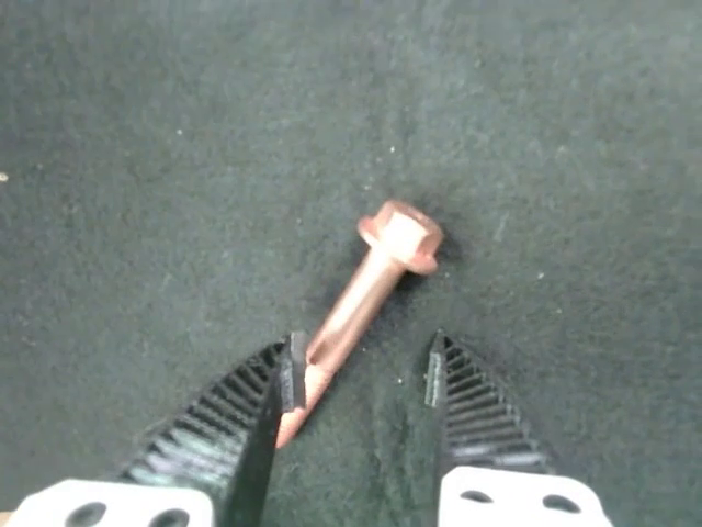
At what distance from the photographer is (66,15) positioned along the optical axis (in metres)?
0.21

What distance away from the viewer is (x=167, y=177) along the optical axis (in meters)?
0.21

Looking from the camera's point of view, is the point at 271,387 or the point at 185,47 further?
the point at 185,47

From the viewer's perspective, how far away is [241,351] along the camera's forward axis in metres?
0.21

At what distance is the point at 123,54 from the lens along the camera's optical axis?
0.677 feet

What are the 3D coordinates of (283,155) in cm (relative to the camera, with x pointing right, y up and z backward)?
(-2.3, 3.9, -19.4)

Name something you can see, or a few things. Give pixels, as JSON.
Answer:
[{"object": "copper bolt", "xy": [369, 304]}]

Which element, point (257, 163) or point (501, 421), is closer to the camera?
point (501, 421)

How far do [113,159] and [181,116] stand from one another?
0.127 feet

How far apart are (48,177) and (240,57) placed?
10.9cm

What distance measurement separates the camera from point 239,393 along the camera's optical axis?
10.8 centimetres

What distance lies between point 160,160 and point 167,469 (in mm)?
152

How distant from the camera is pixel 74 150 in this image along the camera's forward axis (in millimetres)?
221

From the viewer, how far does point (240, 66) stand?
19.3cm

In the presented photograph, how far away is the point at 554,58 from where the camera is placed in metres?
0.16

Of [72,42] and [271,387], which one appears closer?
[271,387]

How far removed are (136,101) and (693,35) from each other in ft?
0.66

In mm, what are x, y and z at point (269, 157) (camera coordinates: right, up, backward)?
(-29, 38, -195)
